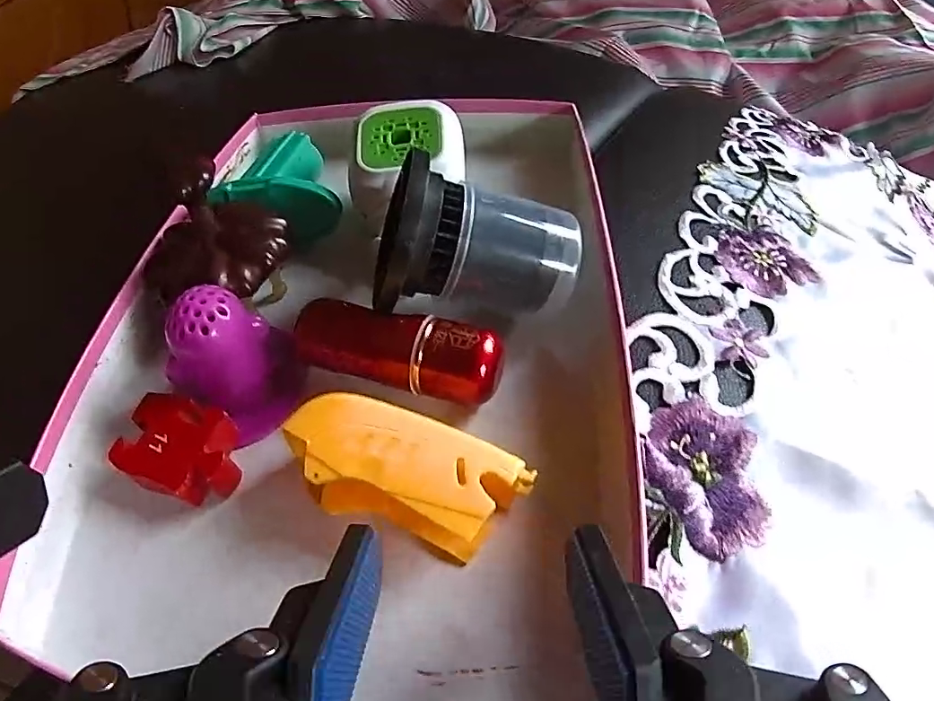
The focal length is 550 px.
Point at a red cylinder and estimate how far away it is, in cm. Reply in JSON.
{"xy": [396, 348], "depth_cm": 17.5}
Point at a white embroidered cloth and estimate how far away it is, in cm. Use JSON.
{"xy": [889, 393], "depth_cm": 19.8}
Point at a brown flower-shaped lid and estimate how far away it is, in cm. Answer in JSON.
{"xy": [225, 249], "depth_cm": 19.3}
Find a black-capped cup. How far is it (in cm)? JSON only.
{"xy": [485, 245], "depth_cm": 17.4}
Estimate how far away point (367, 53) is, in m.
0.427
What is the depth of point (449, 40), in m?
0.441
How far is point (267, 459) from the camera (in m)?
0.178
